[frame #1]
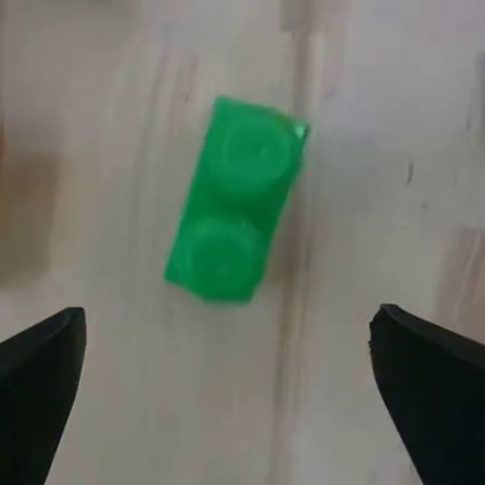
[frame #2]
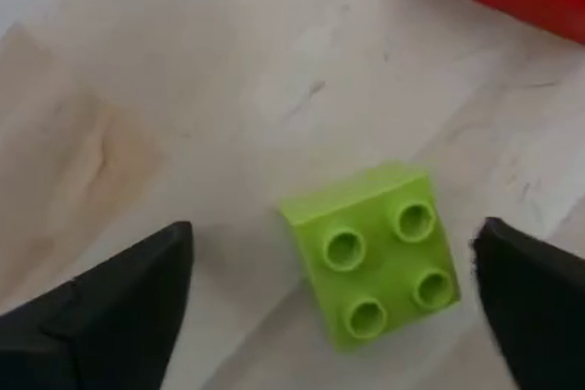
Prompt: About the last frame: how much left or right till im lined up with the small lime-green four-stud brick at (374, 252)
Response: Right by 0.3 inches.

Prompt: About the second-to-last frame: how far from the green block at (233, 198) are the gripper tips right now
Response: 1.4 inches.

